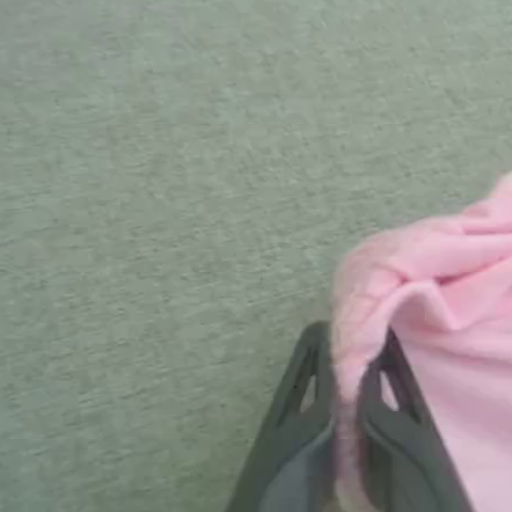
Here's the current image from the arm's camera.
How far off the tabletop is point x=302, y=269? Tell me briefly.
It's 0.000 meters up.
